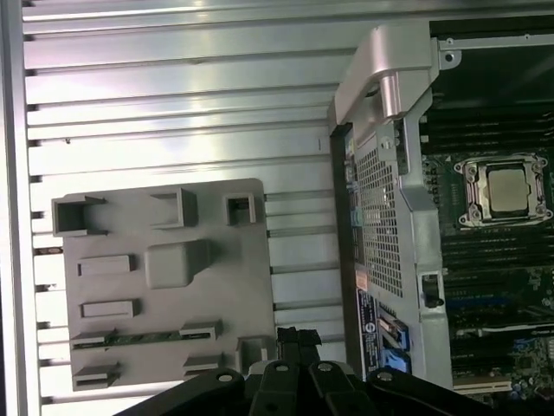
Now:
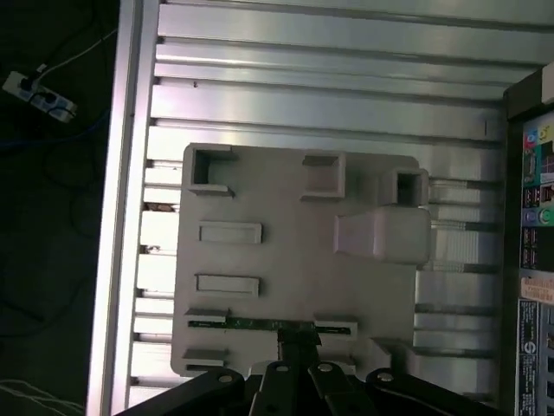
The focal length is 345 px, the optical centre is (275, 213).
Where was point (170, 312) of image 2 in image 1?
[67, 338]
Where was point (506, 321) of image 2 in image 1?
[347, 309]
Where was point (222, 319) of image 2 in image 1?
[102, 339]
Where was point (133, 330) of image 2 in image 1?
[39, 358]
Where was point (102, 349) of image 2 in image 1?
[14, 378]
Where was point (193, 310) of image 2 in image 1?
[83, 334]
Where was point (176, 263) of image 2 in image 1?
[66, 297]
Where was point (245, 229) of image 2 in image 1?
[116, 261]
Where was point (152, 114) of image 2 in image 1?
[32, 173]
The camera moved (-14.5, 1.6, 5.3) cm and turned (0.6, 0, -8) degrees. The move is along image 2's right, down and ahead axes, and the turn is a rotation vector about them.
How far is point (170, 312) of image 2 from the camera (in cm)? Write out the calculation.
Match in image 1: (67, 338)
Lens distortion: small
Corrected for the turn = (67, 338) rotated by (-0.6, 0, 8) degrees = (51, 312)
Shift in x = 51 - 170 = -119 px
Pixels from centre = 51 - 275 = -224 px
Depth = (focal length * move right - pixels from centre * move ahead) / shift = (345 * (-14.5) - (-224) * 5.3) / (-119) = (-5002.5 - (-1187.2)) / (-119) = -3815.3 / (-119) = 32.1 cm
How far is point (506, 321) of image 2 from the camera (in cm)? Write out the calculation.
Match in image 1: (347, 309)
Lens distortion: small
Corrected for the turn = (347, 309) rotated by (-0.6, 0, 8) degrees = (333, 322)
Shift in x = 333 - 506 = -173 px
Pixels from centre = 333 - 275 = 58 px
Depth = (focal length * move right - pixels from centre * move ahead) / shift = (345 * (-14.5) - 58 * 5.3) / (-173) = (-5002.5 - 307.4) / (-173) = -5309.9 / (-173) = 30.7 cm
